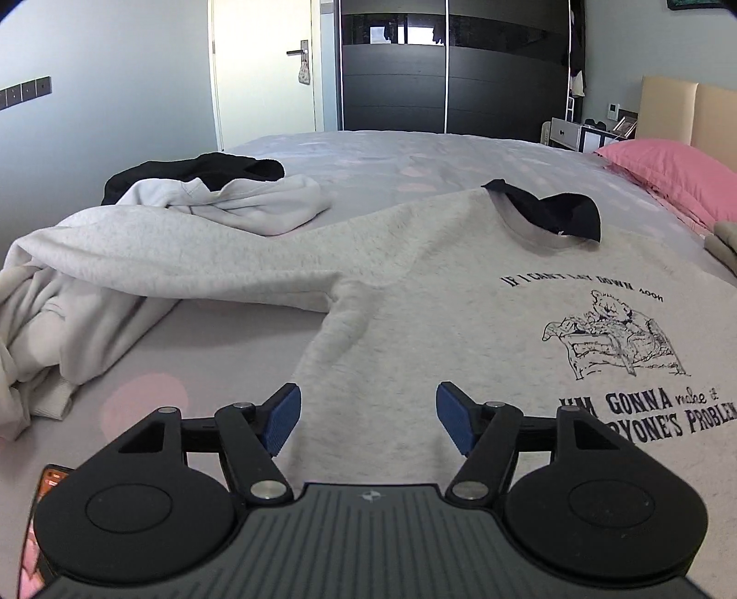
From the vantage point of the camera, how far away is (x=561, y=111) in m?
1.828

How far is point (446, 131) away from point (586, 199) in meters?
1.952

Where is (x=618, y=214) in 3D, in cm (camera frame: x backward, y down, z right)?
(-52.7, -18.7, 47.9)

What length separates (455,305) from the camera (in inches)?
11.32

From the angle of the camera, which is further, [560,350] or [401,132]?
[401,132]

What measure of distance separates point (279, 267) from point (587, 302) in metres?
0.287

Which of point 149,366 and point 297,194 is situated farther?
point 297,194

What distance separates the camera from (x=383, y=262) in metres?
0.348

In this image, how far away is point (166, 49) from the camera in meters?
1.289

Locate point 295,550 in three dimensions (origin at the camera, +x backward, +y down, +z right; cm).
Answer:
(-4.5, 3.9, -1.2)

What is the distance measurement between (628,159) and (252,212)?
4.069 feet

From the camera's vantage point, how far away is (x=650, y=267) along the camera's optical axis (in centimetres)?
32.9

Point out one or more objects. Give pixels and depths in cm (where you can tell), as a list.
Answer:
- phone (46, 484)
- black garment (194, 173)
- white garment (240, 203): 37.3 cm

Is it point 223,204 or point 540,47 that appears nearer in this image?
point 223,204

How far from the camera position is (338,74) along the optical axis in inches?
74.70

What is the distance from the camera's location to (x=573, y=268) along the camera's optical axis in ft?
1.102

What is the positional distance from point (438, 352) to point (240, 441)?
0.186 meters

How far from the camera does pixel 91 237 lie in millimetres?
239
